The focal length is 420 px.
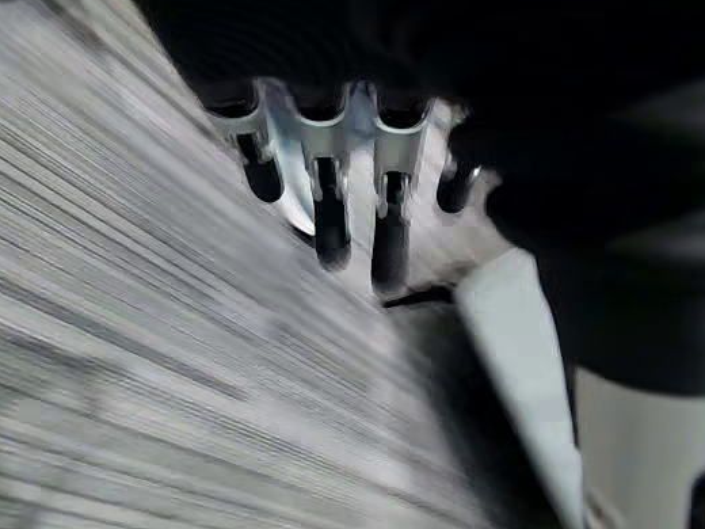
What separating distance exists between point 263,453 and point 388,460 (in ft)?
0.59

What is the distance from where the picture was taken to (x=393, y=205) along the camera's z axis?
18.0 cm

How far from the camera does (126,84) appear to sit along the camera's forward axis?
363 millimetres

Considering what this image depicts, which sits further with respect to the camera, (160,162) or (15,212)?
(160,162)

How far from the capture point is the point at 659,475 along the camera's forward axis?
0.08 metres

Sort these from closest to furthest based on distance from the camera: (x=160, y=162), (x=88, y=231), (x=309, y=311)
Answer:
(x=88, y=231)
(x=160, y=162)
(x=309, y=311)

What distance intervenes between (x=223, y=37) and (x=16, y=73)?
324 millimetres

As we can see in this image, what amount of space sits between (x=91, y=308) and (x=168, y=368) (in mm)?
63

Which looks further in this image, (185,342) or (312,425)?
(312,425)

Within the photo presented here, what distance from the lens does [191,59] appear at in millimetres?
68

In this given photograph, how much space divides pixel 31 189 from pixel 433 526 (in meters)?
0.51

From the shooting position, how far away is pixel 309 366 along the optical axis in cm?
41.1

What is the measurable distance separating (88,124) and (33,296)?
0.470ft

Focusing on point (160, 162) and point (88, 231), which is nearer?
point (88, 231)

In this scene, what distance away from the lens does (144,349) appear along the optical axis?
285 millimetres

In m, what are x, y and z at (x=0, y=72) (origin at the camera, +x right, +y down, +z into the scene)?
(-0.228, -0.124, 0.283)

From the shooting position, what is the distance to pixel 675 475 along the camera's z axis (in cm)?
7.9

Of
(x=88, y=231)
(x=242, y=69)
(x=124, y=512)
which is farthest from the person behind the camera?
(x=88, y=231)

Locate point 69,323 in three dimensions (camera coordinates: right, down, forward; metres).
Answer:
(-0.171, 0.036, 0.256)

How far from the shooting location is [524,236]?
0.217 ft

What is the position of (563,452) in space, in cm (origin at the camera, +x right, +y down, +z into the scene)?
(18.9, 16.9, 36.9)

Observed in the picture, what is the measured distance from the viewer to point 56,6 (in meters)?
0.34

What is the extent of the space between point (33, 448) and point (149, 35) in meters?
0.36
